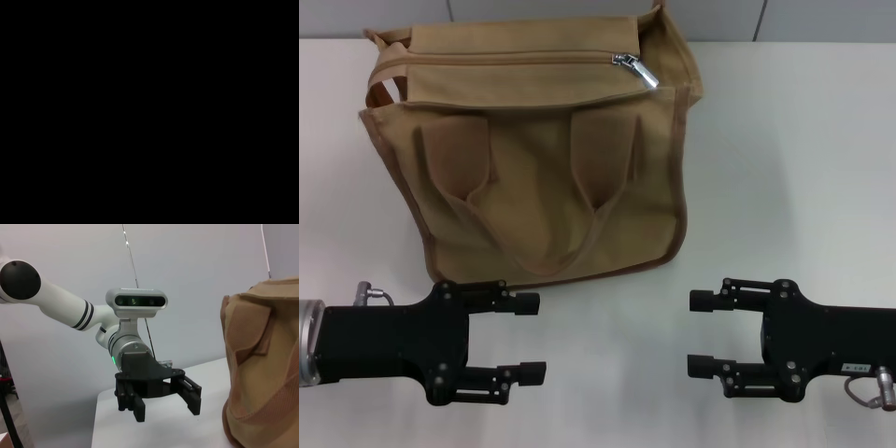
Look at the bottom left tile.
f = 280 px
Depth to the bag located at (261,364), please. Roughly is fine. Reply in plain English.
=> Relative to the camera, the bag located at (261,364) sits at a depth of 36 cm.
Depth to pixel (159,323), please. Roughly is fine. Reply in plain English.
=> Relative to the camera, pixel (159,323) sits at a depth of 86 cm.
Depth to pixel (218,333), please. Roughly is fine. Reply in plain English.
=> Relative to the camera, pixel (218,333) sits at a depth of 88 cm.
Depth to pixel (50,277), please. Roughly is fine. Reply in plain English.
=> Relative to the camera, pixel (50,277) sits at a depth of 81 cm.
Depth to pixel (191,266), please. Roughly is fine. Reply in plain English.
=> Relative to the camera, pixel (191,266) sits at a depth of 85 cm.
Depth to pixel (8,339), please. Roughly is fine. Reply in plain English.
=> Relative to the camera, pixel (8,339) sits at a depth of 79 cm.
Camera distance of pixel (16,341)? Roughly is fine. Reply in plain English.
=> The camera sees pixel (16,341) at a depth of 80 cm.
